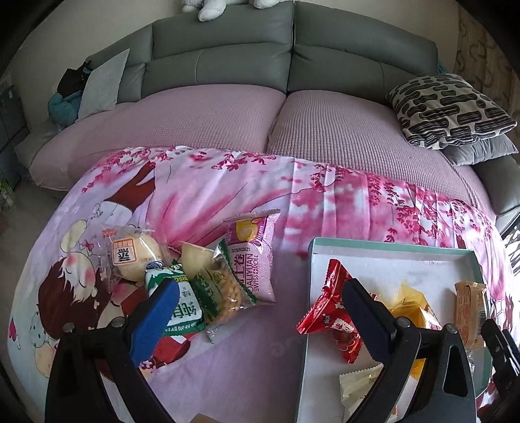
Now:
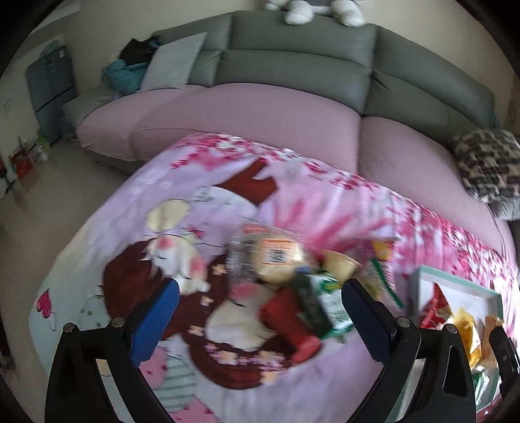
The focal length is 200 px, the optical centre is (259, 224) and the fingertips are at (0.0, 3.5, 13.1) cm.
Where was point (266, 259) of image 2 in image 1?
[116, 259]
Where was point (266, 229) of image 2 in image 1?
[114, 231]
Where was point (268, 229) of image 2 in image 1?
[116, 231]
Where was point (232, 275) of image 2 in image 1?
[108, 278]
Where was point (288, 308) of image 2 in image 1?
[134, 305]
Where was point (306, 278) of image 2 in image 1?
[145, 274]
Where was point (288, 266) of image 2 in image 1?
[137, 263]
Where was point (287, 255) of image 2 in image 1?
[131, 252]
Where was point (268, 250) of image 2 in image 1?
[117, 250]
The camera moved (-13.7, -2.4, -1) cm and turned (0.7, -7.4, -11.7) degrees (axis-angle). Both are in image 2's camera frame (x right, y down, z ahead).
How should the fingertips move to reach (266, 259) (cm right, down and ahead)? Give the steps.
Same point in image 1: (116, 259)
Lens distortion: too large to triangulate
Depth by eye ≈ 19.2 cm
Right of the camera = (x - centre x) × depth / focal length = (266 - 259) × 19.2 / 200 = 0.7 cm
Down from the camera = (y - centre y) × depth / focal length = (259 - 224) × 19.2 / 200 = 3.4 cm
From the fingertips = (right, down, depth) - fingertips = (0.7, 3.4, 19.2) - (0.0, 3.5, 13.1) = (0.7, -0.1, 6.1) cm
Between the fingers? no
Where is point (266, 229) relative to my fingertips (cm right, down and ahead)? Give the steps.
Same point in image 1: (114, 231)
Lens distortion: too large to triangulate
Depth by eye ≈ 20.4 cm
Right of the camera = (x - centre x) × depth / focal length = (266 - 259) × 20.4 / 200 = 0.7 cm
Down from the camera = (y - centre y) × depth / focal length = (229 - 224) × 20.4 / 200 = 0.5 cm
From the fingertips = (right, down, depth) - fingertips = (0.7, 0.5, 20.4) - (0.0, 3.5, 13.1) = (0.7, -3.0, 7.3) cm
Between the fingers? no
